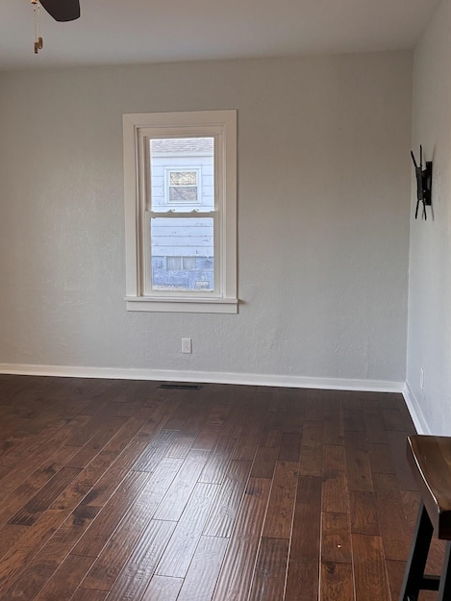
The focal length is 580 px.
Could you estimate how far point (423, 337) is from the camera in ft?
12.1

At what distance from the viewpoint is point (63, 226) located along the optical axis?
15.7ft

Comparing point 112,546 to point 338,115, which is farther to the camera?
point 338,115

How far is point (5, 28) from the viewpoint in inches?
136

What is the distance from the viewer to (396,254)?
4.39 metres

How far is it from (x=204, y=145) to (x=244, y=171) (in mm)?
394

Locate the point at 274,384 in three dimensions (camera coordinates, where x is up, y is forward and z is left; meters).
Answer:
(-0.66, 4.67, -0.39)

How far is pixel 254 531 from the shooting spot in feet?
8.54

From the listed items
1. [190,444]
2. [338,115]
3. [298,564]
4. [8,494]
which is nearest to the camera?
[298,564]

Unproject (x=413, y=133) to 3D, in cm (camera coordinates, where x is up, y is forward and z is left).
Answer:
(121, 417, -137)

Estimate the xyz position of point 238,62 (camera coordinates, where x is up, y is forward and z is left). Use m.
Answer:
(1.83, 4.35, -0.10)

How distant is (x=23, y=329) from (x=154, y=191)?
65.5 inches

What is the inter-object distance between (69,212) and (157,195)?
76 cm

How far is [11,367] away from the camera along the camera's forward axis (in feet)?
16.5

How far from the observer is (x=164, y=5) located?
3091mm

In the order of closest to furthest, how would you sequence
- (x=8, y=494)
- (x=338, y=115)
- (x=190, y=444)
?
1. (x=8, y=494)
2. (x=190, y=444)
3. (x=338, y=115)

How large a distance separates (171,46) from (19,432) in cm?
279

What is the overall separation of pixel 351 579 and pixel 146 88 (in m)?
3.69

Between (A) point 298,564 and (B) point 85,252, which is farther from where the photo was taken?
(B) point 85,252

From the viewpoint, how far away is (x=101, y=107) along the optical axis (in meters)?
4.56

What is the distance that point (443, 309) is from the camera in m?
3.03

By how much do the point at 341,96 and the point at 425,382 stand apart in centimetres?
216

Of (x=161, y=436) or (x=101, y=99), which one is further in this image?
(x=101, y=99)
